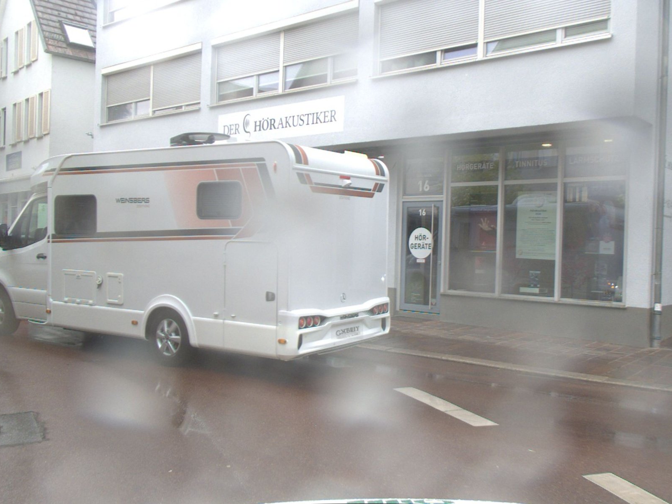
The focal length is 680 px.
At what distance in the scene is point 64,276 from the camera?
9668 millimetres

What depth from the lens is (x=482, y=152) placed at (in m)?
13.9

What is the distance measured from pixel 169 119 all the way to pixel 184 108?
0.56 m

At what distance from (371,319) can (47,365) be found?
4016 mm

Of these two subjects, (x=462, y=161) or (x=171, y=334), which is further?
(x=462, y=161)

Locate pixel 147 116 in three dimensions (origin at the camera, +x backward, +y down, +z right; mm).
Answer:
(-18607, -3495, -5101)

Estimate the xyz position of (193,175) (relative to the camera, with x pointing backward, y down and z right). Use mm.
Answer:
(-8247, -875, -1710)

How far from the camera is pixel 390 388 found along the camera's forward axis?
868 cm

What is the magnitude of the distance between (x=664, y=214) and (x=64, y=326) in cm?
921

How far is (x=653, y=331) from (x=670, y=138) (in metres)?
3.15

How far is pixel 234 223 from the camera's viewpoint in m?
7.92

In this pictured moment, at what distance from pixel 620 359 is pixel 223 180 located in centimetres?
605

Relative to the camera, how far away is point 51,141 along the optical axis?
23402 mm

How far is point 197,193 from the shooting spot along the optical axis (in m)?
8.23

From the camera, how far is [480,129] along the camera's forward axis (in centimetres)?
1161

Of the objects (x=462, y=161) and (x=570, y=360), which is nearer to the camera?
(x=570, y=360)

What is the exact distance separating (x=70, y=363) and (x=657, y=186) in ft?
29.9

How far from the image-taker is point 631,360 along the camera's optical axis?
30.9 ft

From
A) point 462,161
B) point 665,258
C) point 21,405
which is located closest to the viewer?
point 21,405

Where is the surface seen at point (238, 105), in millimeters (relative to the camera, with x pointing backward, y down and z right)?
(-15856, -3252, -2264)

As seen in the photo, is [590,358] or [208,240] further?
[590,358]

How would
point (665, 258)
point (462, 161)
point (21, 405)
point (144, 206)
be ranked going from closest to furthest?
1. point (144, 206)
2. point (21, 405)
3. point (665, 258)
4. point (462, 161)

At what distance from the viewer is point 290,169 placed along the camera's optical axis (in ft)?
24.1
